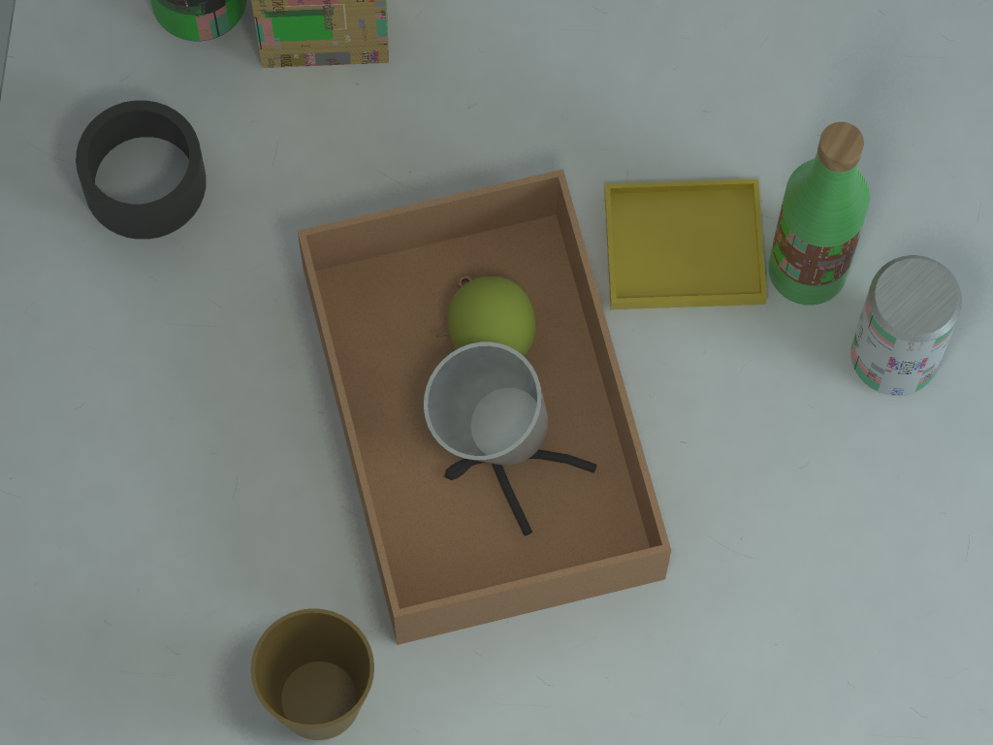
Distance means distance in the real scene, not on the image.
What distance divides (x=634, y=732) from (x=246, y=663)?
0.282 meters

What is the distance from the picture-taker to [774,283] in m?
2.289

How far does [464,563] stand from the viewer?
2215 millimetres

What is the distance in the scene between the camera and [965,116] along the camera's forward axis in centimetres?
234.0

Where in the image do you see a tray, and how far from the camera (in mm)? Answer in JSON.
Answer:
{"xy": [685, 243], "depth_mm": 2300}

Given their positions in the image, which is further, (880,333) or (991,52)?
(991,52)

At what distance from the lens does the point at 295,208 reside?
2313 mm

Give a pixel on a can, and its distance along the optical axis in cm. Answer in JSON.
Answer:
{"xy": [906, 325], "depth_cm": 215.2}

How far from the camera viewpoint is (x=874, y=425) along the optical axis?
225.5 cm

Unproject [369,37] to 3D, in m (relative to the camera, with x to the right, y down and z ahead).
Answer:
(-0.096, -0.253, 2.310)

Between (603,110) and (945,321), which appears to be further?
(603,110)

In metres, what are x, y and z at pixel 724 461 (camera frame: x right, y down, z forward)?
(0.168, 0.065, 2.245)

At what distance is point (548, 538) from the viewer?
2.222 m

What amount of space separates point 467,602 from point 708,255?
345mm

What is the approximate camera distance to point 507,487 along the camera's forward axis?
87.71 inches

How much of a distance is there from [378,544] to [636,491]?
20.1 centimetres

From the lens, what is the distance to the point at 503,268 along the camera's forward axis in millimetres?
2293

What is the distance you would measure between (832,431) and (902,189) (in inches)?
7.98

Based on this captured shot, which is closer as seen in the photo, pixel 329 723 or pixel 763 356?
pixel 329 723
